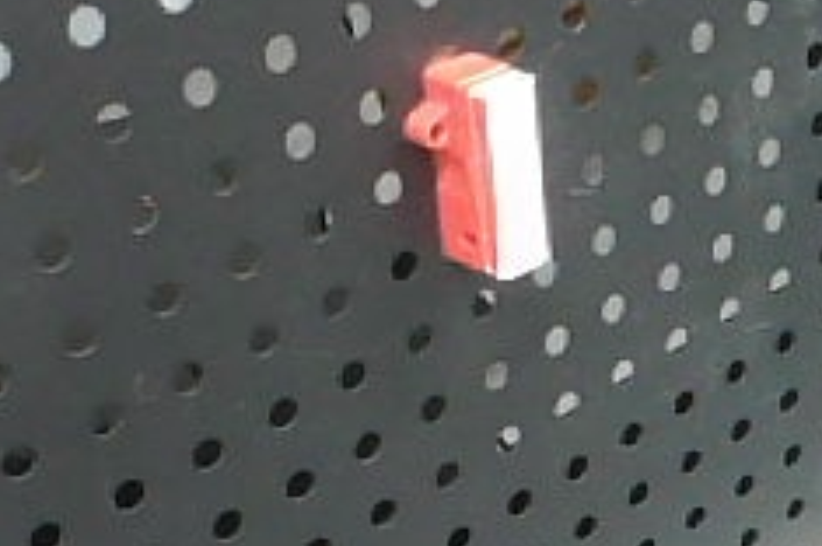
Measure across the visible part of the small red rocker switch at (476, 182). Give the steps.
Physical size: about 4.0 cm
Endpoints: (465, 49), (484, 276)
Size in pixels = sqrt((484 - 465)^2 + (276 - 49)^2) = 228 px
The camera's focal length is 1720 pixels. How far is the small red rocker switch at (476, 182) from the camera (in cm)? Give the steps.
Distance from the camera = focal length * physical size / size in pixels = 1720 * 4.0 / 228 = 30.2 cm
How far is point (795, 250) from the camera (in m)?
0.390
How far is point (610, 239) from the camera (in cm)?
35.5
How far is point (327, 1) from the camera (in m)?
0.292
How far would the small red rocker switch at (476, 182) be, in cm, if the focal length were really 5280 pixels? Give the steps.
Distance from the camera = focal length * physical size / size in pixels = 5280 * 4.0 / 228 = 92.6 cm
